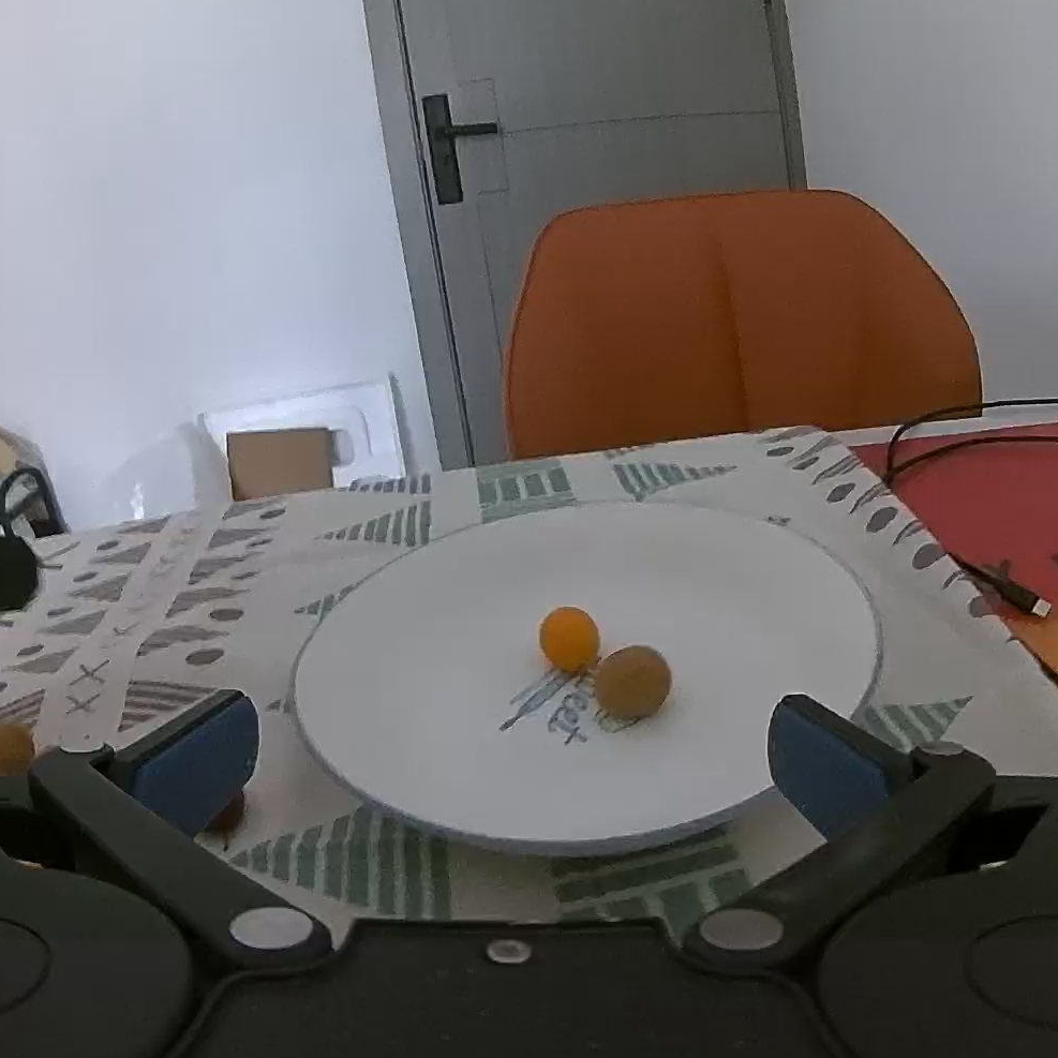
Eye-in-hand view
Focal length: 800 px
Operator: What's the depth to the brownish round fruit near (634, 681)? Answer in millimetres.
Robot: 268 millimetres
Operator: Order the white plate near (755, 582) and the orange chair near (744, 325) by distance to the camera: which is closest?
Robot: the white plate
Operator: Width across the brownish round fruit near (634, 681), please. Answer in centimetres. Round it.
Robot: 3 centimetres
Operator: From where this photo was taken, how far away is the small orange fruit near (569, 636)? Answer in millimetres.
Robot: 301 millimetres
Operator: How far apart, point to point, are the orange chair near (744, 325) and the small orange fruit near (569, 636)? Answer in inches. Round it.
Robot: 22 inches
